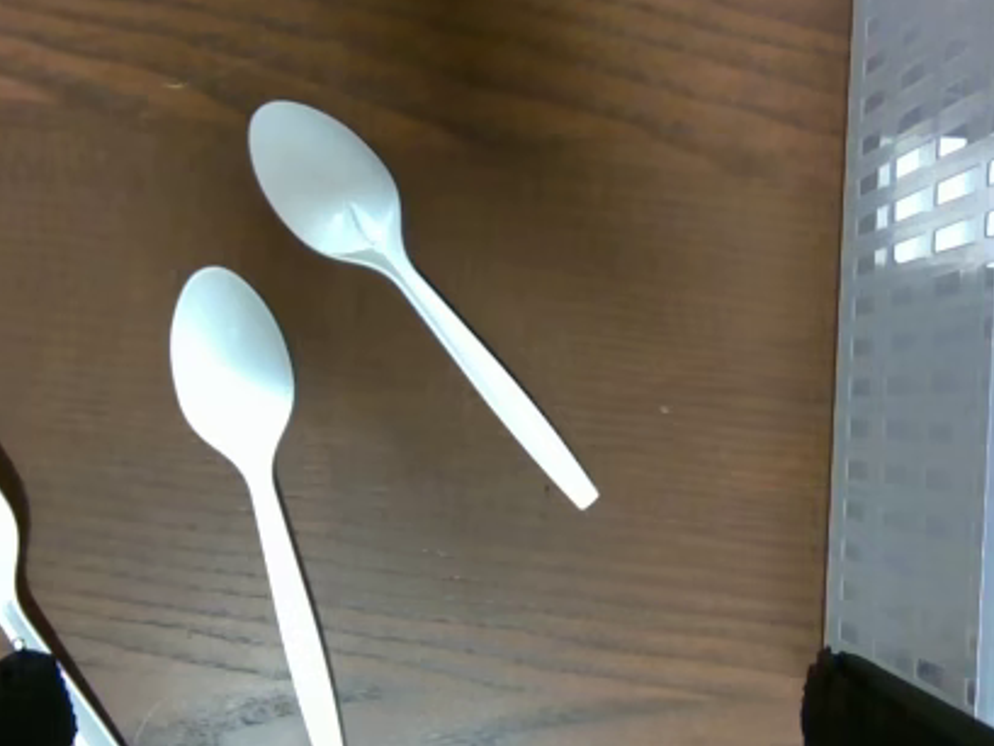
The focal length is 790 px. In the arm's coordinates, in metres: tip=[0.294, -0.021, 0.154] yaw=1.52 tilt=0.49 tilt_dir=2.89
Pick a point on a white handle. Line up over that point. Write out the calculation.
White handle: pixel (287, 586)
Where the gripper would land: (371, 531)
Offset right in the image ≈ -0.027 m
Offset up in the image ≈ -0.018 m
Image right, in the arm's axes = (cos(yaw), sin(yaw)) = (cos(1.52), sin(1.52)) = (0.051, 0.999)
Image up, in the arm's axes = (-sin(yaw), cos(yaw)) = (-0.999, 0.051)
Move = offset right × image right + offset up × image up = -0.027 × (0.051, 0.999) + (-0.018) × (-0.999, 0.051) = (0.017, -0.028) m
Target = tip + move = (0.294, -0.021) + (0.017, -0.028) = (0.311, -0.049) m
Length of the move = √(0.017² + (-0.028)²) = 0.033 m
Lined up before the move (within 0.02 m)? 0.033 ≥ 0.02, so no
